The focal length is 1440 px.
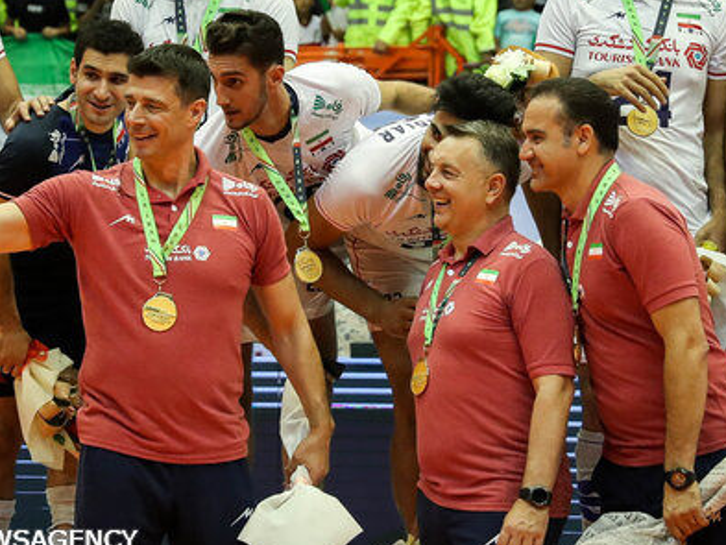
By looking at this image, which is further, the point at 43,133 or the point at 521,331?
the point at 43,133

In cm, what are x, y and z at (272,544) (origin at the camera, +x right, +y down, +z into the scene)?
(-26, 78, 418)

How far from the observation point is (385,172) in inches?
204

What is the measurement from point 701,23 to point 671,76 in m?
0.25

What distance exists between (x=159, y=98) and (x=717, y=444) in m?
1.94

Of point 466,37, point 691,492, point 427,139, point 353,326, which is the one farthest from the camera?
point 466,37

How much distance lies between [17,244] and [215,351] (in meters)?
0.66

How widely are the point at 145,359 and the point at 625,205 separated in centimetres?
146

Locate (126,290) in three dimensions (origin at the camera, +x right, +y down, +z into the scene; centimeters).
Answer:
(-69, 5, 419)

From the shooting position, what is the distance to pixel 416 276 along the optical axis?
5685 millimetres

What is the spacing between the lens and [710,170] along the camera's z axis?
563 cm

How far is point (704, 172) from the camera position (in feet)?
18.6

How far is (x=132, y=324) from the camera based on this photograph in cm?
418

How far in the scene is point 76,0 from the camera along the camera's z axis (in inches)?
540

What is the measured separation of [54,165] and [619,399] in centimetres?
222

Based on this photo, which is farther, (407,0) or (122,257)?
(407,0)

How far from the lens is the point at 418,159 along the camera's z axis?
515 cm

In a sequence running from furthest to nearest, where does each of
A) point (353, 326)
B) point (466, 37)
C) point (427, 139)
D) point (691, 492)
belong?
point (466, 37) → point (353, 326) → point (427, 139) → point (691, 492)

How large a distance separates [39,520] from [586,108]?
3818 mm

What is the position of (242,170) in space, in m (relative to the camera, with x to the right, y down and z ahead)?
(-0.45, -0.38, 5.36)

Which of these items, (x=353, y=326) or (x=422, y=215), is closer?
(x=422, y=215)

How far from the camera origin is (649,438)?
4272 millimetres

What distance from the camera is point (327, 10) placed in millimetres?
14480
